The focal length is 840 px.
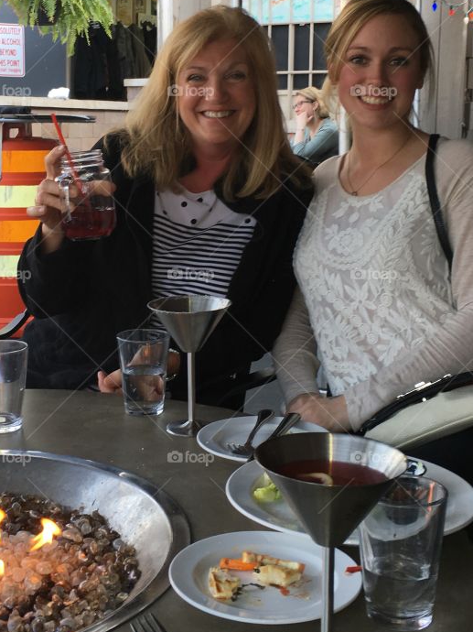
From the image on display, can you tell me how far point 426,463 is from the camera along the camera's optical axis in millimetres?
1368

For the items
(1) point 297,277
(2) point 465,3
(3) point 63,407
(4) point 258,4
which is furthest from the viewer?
(2) point 465,3

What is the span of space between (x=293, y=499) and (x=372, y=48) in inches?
55.9

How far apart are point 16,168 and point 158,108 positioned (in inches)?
118

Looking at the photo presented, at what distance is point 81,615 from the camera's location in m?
1.18

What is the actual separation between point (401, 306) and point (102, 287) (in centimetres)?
79

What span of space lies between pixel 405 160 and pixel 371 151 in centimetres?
10

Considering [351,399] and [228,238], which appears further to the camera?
[228,238]

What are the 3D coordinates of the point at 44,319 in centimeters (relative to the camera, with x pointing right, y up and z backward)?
(-54, -1, -233)

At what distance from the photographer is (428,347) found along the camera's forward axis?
5.95 ft

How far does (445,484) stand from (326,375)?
2.69 ft

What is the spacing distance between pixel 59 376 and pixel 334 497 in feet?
5.19

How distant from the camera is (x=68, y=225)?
1.86 metres

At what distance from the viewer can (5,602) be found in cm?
122

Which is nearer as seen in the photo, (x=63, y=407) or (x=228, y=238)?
(x=63, y=407)

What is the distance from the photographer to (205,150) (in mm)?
2264

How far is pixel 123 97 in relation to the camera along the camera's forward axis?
8683 millimetres

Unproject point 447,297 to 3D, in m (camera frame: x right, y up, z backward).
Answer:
(0.46, 0.05, -1.91)

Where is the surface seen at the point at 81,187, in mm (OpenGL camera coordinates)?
(-332, 276, -1776)

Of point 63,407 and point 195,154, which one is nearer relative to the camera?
point 63,407

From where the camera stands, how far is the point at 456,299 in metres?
1.88

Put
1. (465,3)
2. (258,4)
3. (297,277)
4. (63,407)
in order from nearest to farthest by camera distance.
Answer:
(63,407)
(297,277)
(258,4)
(465,3)

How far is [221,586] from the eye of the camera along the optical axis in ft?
3.43
